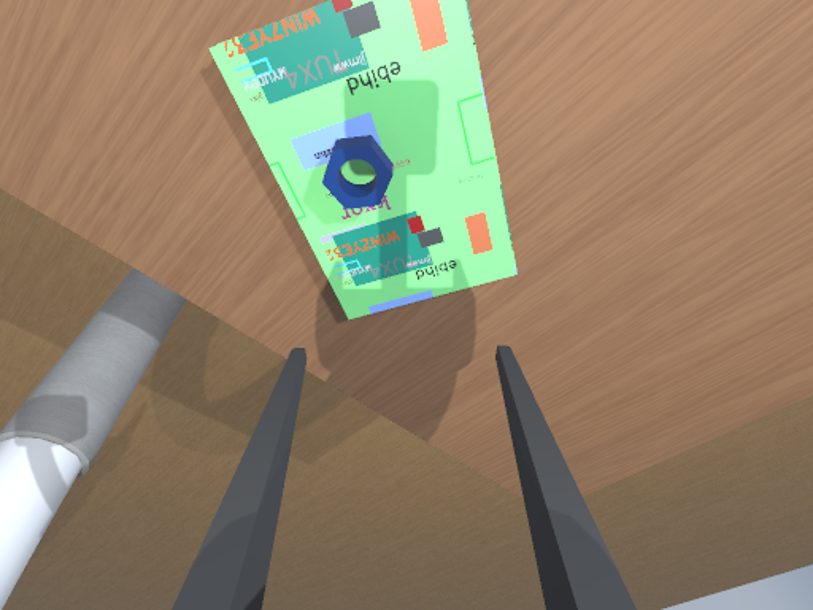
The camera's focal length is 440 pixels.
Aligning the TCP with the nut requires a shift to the left.
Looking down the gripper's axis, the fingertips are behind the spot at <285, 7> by 18.2 cm.
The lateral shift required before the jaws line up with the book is 0.9 cm right.
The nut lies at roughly 28.7 cm from the camera.
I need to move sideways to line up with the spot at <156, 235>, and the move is 18.3 cm left.
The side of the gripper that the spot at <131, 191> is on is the left.
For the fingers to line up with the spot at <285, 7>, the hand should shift 6.3 cm left.
